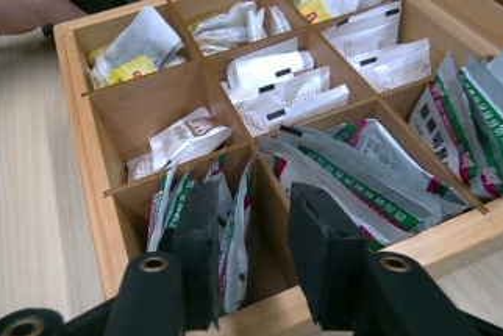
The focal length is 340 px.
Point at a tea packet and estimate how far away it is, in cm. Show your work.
Pixel: (196, 135)
Endpoints: (153, 162), (216, 123)
Size in the image = √((216 - 153)² + (162 - 123)²) = 74 px
True size ≈ 4.1 cm
Distance from the camera = focal length × true size / size in the image = 340 × 4.1 / 74 = 18.8 cm
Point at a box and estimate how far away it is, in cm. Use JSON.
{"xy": [122, 113], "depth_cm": 20.4}
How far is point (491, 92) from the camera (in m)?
0.157
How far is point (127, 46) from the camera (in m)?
0.222
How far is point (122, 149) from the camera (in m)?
0.226
